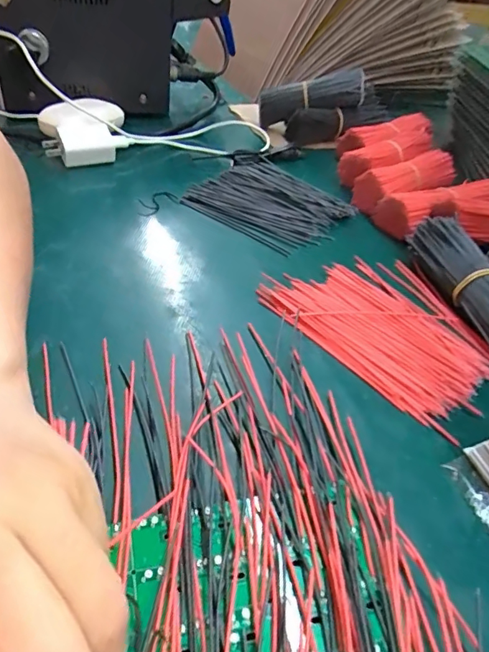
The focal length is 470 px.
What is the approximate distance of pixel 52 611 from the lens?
0.11 metres

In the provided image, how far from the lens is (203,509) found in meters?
0.20

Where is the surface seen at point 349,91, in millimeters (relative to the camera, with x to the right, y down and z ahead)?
(117, -262, 523)

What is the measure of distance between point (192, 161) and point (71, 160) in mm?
116

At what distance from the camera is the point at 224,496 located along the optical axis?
20.7cm

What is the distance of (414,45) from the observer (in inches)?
28.04

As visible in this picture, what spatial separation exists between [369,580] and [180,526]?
7.7cm

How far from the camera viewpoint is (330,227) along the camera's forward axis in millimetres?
401

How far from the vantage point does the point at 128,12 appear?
0.47 m

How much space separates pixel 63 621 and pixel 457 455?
203 mm

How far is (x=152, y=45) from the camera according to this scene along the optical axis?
0.49m

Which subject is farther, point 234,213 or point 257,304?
point 234,213

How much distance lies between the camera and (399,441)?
249 mm

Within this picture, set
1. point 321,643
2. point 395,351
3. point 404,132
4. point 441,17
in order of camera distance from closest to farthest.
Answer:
point 321,643 → point 395,351 → point 404,132 → point 441,17

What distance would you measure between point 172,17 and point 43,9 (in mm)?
126

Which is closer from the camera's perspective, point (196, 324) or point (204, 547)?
point (204, 547)

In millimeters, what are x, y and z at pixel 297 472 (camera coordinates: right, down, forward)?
(24, 66, 214)

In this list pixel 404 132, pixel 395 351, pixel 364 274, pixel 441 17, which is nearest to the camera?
pixel 395 351

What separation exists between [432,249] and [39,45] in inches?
16.26

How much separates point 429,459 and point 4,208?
260mm

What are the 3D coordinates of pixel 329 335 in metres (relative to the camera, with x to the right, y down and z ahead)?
(0.053, 0.006, 0.297)

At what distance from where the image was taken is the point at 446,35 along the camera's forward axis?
706 mm
